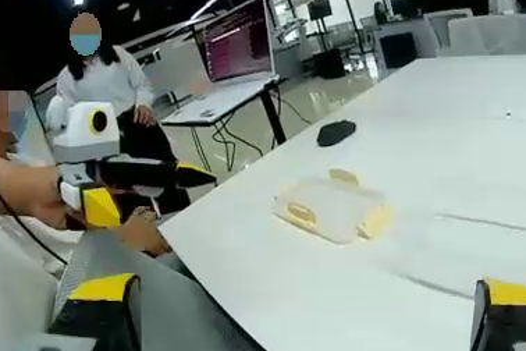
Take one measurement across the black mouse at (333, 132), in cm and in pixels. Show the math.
Physical size ~ 9.3 cm
Edge pixels: (318, 138), (355, 126)
Size in pixels = sqrt((355 - 318)**2 + (138 - 126)**2) = 39 px
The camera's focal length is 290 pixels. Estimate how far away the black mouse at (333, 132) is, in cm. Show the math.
Depth = focal length * physical size / size in pixels = 290 * 9.3 / 39 = 69.2 cm
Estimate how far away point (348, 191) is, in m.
0.454
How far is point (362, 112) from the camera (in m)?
0.799
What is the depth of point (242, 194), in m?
0.570
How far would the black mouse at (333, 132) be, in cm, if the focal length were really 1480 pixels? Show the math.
Depth = focal length * physical size / size in pixels = 1480 * 9.3 / 39 = 352.9 cm
